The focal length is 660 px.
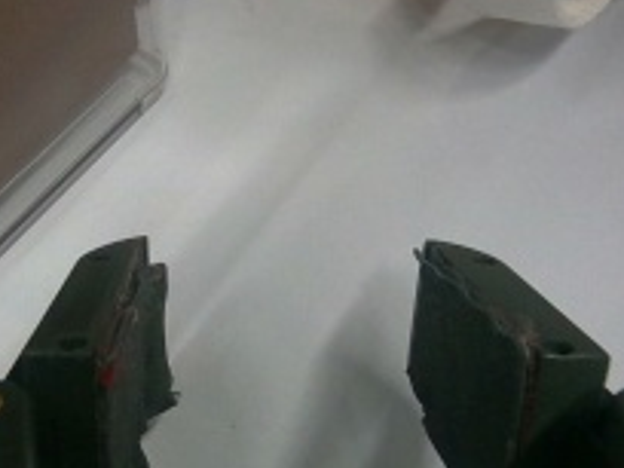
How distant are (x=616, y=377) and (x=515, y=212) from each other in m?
0.036

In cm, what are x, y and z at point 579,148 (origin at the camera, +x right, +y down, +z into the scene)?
(5.6, -1.8, 15.2)

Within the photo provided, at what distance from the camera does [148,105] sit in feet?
0.472

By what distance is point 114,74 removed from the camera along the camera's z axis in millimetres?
135

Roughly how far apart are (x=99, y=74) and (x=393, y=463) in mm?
91

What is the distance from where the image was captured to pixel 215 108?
0.482ft

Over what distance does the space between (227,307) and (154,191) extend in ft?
0.101

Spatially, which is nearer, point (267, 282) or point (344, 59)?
point (267, 282)

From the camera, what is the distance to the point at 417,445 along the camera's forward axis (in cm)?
10.8

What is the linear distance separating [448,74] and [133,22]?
73 mm

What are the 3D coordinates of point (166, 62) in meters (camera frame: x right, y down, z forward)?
(-0.033, -0.039, 0.150)

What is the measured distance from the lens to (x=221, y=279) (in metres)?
0.122

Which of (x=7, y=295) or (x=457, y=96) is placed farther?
(x=457, y=96)

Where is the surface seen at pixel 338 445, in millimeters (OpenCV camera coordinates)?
(4, 34, 106)

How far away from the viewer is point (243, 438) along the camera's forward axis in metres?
0.105

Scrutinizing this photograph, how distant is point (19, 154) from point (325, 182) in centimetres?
6.0

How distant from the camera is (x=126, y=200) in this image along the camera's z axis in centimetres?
13.0

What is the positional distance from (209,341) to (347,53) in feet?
0.268

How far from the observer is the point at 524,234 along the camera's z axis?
0.136 m

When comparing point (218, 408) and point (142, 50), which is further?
point (142, 50)

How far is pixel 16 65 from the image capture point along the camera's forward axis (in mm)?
107

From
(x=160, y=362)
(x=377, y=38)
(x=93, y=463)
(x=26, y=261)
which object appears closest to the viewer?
(x=93, y=463)

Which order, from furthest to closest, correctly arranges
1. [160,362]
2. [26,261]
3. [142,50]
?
[142,50] > [26,261] > [160,362]
